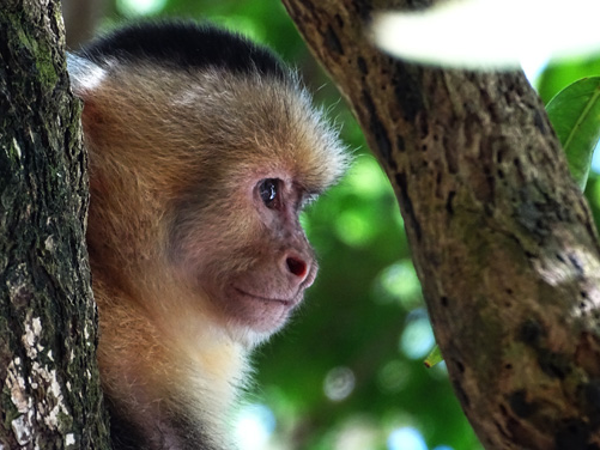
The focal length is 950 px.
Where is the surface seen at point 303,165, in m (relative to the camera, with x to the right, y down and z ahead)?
(0.01, -0.22, 3.50)

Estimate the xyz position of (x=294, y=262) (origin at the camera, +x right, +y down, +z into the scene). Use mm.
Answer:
(-20, 126, 3189)

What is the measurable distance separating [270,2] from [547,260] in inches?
142

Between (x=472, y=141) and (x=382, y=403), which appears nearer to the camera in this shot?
(x=472, y=141)

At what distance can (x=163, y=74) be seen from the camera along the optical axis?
327 centimetres

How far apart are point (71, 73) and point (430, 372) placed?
327 cm

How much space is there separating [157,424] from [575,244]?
128 cm

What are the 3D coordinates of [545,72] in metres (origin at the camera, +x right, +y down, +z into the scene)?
(1.20, -0.75, 4.66)

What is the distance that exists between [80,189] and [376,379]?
3.98 metres

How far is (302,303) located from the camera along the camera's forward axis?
3.61 metres

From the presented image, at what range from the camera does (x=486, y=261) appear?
2349 millimetres

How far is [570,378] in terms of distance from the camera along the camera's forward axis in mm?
2214

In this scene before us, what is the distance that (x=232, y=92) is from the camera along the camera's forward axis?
330cm

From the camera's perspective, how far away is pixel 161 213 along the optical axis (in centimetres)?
305

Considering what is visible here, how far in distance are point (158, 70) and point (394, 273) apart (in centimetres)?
303

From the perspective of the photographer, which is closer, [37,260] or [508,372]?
[37,260]

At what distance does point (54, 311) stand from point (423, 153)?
40.4 inches

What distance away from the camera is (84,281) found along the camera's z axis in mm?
1959

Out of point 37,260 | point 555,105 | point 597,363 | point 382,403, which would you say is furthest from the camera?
point 382,403

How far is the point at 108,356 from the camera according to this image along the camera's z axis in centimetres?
266

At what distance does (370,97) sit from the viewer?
2446 mm

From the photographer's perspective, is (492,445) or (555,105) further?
(555,105)

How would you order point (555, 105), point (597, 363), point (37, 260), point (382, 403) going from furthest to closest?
point (382, 403) → point (555, 105) → point (597, 363) → point (37, 260)
